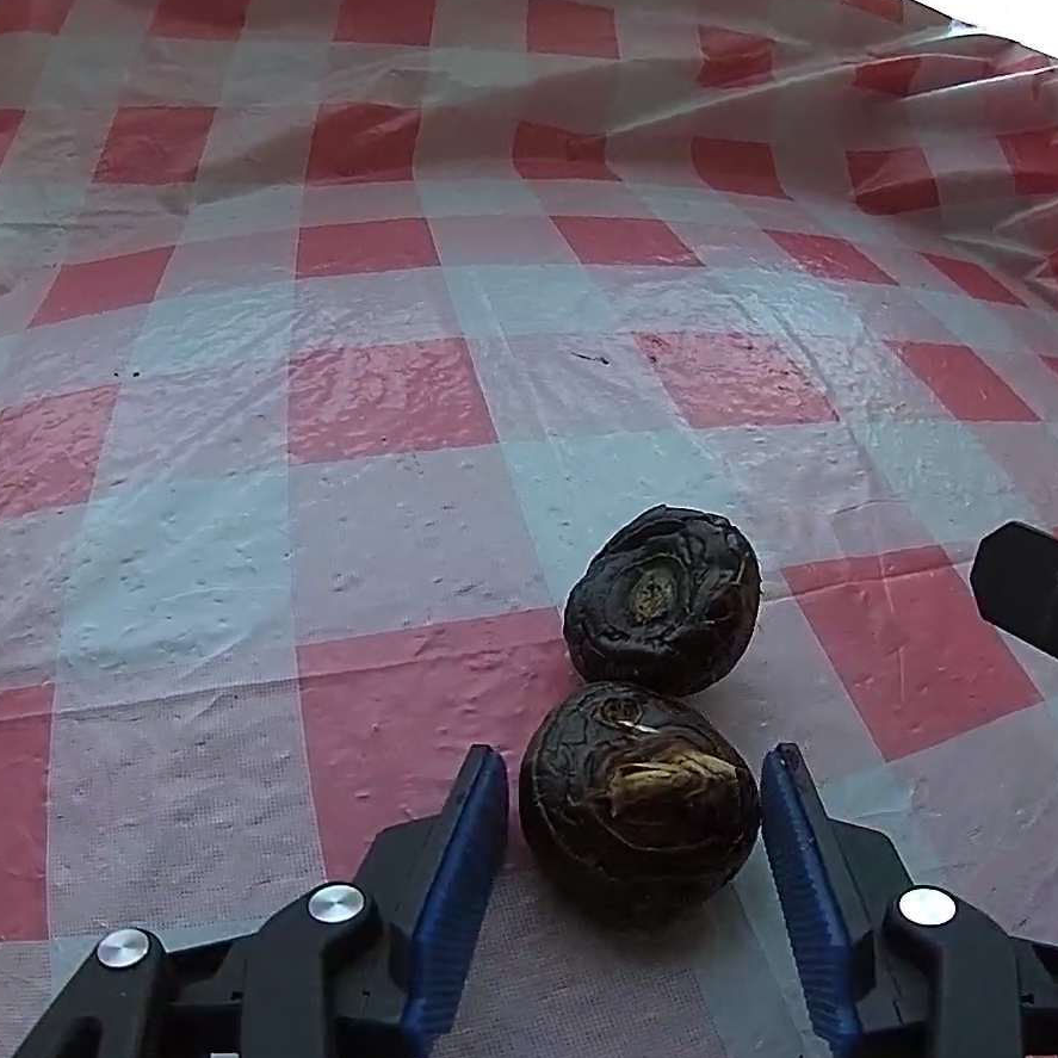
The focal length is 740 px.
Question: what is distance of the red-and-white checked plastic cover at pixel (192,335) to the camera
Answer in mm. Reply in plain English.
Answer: The red-and-white checked plastic cover at pixel (192,335) sits 203 mm from the camera.

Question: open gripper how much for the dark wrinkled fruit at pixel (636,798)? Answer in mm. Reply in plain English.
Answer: The width across the dark wrinkled fruit at pixel (636,798) works out to 39 mm.

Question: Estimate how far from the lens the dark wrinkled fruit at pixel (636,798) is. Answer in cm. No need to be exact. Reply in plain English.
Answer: Measured from the camera, the dark wrinkled fruit at pixel (636,798) is 11 cm away.

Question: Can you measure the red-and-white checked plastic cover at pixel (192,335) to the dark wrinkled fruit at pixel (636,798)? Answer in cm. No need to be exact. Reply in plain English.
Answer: The estimated distance from the dark wrinkled fruit at pixel (636,798) to the red-and-white checked plastic cover at pixel (192,335) is 21 cm.

